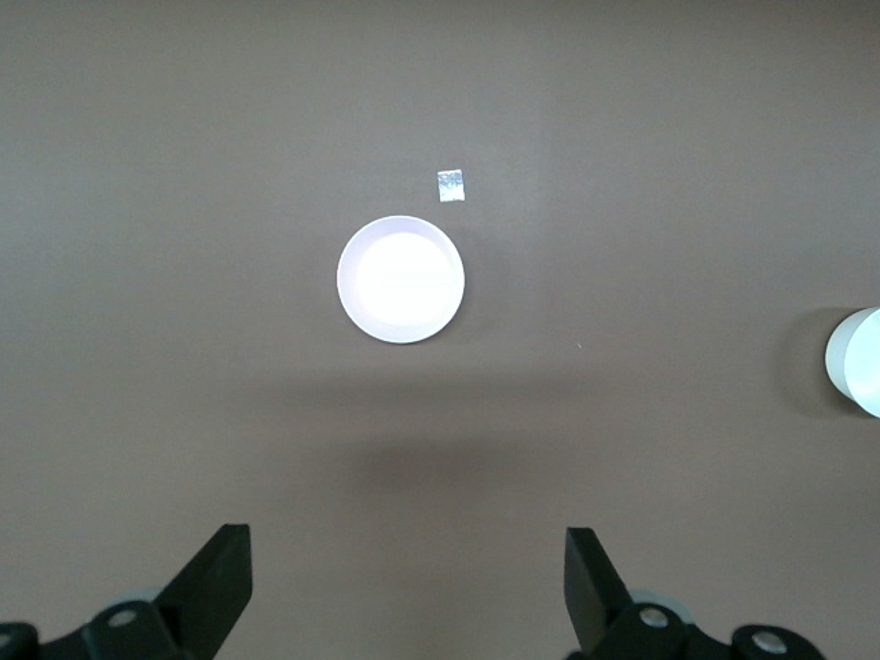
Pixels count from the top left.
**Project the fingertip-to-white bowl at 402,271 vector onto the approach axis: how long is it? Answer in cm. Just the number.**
38.5

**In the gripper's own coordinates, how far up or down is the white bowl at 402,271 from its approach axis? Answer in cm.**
up 9.4

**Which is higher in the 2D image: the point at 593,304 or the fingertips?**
the point at 593,304

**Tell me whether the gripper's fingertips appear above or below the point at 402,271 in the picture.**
below

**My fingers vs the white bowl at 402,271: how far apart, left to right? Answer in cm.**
left 3.3

